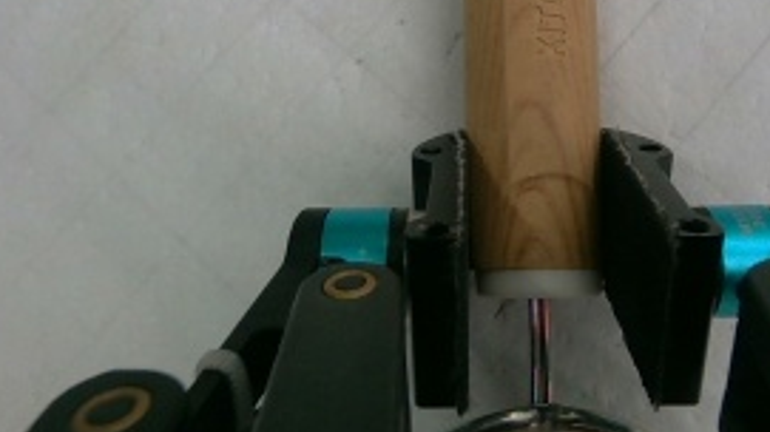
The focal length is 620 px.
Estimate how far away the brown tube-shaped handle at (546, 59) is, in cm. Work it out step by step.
Physical size ≈ 1.9 cm
Endpoints: (467, 59), (595, 59)
Size in the image = 595 − 467 = 128 px
Depth = focal length × physical size ÷ size in the image = 620 × 1.9 ÷ 128 = 9.2 cm
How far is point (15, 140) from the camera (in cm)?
12.3
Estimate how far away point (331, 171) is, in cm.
11.5
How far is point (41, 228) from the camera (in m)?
0.119
